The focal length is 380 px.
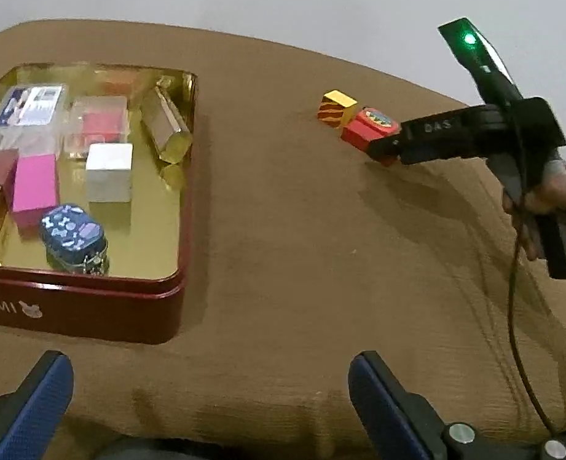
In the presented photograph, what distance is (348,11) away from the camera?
1.783 ft

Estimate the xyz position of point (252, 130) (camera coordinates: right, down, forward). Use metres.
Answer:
(-0.028, -0.101, 0.372)

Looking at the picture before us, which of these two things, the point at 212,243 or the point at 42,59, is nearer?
the point at 212,243

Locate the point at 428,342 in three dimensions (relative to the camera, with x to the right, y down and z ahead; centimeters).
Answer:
(10.6, 7.6, 24.5)

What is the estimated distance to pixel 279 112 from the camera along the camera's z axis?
411mm

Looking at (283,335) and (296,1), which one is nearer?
(283,335)

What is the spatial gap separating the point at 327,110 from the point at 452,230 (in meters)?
0.183

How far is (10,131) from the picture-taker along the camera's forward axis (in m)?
0.227

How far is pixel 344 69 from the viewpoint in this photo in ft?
1.895

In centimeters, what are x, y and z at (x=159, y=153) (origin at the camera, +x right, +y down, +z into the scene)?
(-9.8, -6.3, 29.0)

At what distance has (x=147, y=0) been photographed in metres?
0.535

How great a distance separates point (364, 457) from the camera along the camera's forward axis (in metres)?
0.196

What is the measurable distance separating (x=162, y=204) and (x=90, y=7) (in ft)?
1.750

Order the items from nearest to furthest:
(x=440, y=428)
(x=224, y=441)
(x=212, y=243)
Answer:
1. (x=440, y=428)
2. (x=224, y=441)
3. (x=212, y=243)

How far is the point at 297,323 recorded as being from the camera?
0.752 ft

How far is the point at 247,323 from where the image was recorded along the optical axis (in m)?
0.220

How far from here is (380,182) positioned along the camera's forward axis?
356 millimetres

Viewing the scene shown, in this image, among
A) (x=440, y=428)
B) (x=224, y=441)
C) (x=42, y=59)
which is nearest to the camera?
(x=440, y=428)

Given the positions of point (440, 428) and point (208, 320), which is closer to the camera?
point (440, 428)

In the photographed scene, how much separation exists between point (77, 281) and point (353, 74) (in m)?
0.548

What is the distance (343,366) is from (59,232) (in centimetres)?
19.1

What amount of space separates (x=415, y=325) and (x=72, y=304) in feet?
0.722

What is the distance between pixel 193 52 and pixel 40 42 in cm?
26.2
